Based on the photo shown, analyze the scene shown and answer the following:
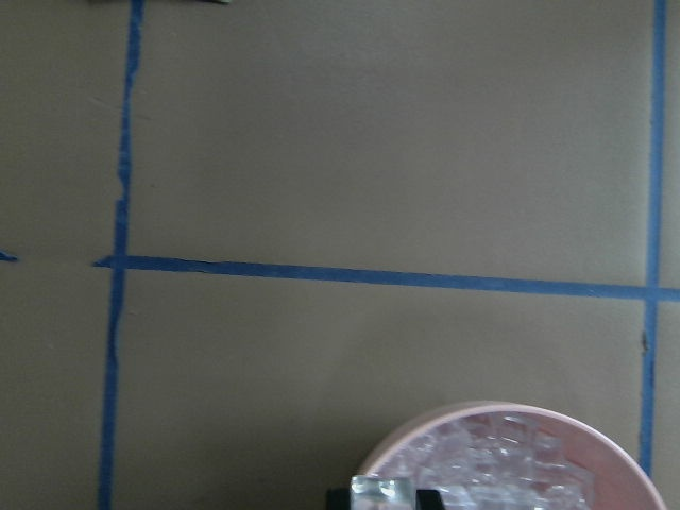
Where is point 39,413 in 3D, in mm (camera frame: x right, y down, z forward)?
(-225, 120, 366)

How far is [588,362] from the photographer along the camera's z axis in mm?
381

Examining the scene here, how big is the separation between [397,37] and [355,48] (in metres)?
0.034

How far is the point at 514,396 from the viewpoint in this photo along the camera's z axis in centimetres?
37.9

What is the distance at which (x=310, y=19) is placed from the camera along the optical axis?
1.218 ft

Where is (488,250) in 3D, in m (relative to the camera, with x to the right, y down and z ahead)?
(0.113, -0.002, 0.378)

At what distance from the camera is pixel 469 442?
0.359 metres

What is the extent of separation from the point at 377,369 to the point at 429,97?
21.2 centimetres

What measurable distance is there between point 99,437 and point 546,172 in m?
0.394

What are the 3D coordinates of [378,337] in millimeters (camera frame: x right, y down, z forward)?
(29, 64, 375)

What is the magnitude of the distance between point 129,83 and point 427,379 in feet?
1.040

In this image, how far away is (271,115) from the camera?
37.1cm

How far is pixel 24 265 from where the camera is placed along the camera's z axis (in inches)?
14.33

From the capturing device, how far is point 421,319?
376 mm

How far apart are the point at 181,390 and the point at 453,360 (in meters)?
0.207

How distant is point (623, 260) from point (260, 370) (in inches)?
11.51

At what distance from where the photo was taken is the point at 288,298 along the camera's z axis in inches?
14.66

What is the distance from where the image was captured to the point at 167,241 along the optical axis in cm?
36.8
